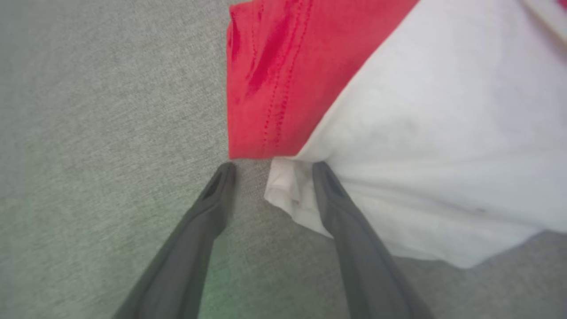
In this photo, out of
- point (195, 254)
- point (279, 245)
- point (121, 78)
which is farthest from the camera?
point (121, 78)

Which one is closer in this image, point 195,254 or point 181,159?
point 195,254

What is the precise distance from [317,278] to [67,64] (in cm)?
17.8

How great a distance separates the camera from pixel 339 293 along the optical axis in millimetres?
84

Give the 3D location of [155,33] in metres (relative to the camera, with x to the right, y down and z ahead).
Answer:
(-0.069, -0.065, 0.114)

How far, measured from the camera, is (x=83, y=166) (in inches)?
4.18

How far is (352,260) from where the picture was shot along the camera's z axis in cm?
6.5

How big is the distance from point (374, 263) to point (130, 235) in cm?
10.3

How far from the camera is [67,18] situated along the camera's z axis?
0.428ft

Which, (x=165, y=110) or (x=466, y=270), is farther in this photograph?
(x=165, y=110)

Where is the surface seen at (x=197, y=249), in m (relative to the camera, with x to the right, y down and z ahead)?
(-0.026, 0.030, 0.066)

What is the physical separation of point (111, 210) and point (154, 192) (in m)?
0.024

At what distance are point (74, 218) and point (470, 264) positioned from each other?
179mm

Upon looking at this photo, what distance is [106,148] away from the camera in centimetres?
10.6

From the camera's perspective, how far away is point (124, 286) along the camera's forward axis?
94mm

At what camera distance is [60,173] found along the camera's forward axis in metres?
0.108

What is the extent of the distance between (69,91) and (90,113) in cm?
2.4

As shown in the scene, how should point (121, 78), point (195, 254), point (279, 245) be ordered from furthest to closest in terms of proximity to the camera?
1. point (121, 78)
2. point (279, 245)
3. point (195, 254)

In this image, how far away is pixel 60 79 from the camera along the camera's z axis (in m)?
0.120

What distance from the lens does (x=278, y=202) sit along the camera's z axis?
0.295ft

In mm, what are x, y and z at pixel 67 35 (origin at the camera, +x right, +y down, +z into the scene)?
(-135, -75, 127)

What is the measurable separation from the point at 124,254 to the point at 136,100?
7.4 cm

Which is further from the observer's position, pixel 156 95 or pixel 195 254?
pixel 156 95
